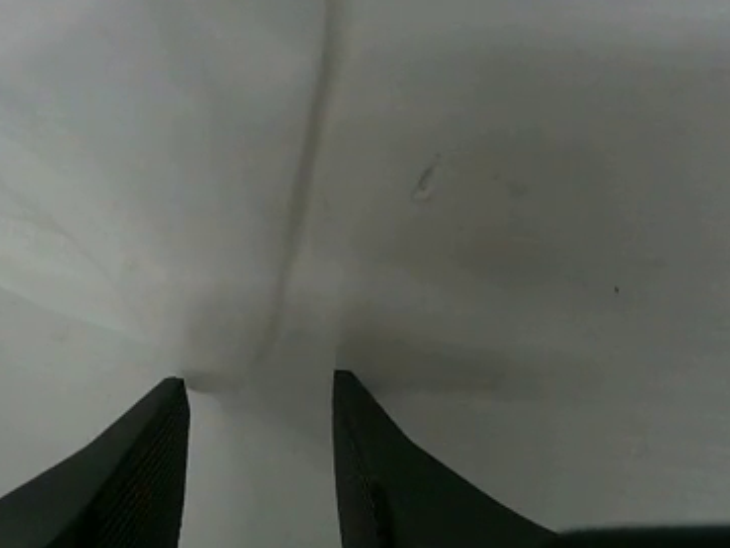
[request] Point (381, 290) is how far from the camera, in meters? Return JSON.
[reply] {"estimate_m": 0.142}
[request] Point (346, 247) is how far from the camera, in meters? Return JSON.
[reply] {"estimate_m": 0.141}
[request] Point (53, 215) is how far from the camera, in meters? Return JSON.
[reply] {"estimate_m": 0.168}
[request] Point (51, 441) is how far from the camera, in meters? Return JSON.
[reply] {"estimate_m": 0.195}
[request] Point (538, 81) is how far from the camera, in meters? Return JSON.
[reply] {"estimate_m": 0.119}
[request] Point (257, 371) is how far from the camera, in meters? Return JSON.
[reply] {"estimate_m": 0.159}
